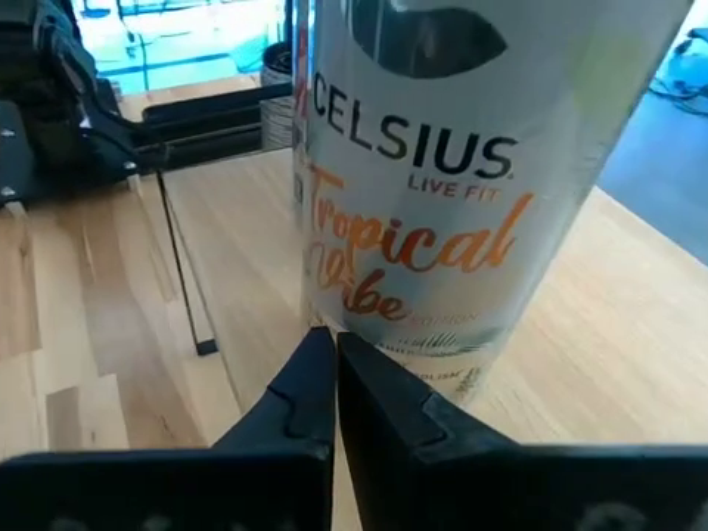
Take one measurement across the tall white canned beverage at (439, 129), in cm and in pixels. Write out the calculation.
True size ≈ 5.2 cm
Edges: (313, 60), (579, 205)
Apparent size = √((579 − 313)² + (205 − 60)²) = 303 px
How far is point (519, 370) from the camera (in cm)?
15.8
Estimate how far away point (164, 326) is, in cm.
35.0
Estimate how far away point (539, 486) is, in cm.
3.5
